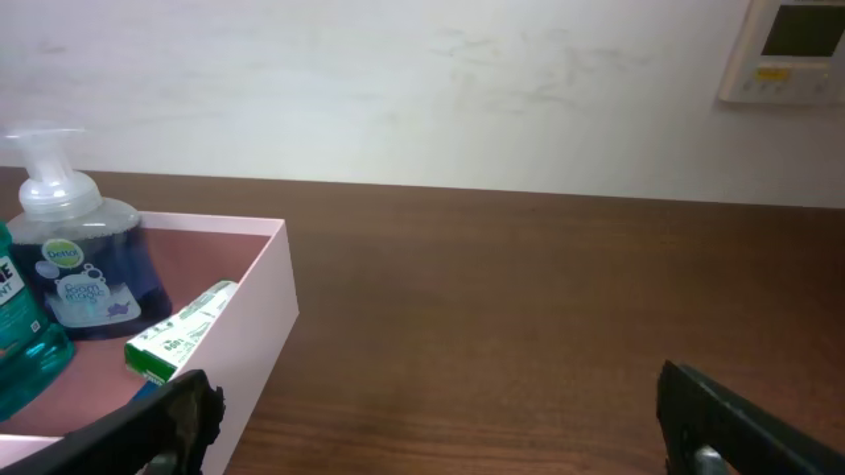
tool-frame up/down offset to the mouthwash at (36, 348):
11.8 cm down
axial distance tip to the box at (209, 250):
23.3 cm
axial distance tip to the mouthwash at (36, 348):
15.7 cm
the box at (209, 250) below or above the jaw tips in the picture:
above
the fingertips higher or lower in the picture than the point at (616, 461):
higher
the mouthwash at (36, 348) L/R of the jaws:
left
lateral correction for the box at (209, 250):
left
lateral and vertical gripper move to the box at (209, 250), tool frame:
16.9 cm left, then 8.1 cm down
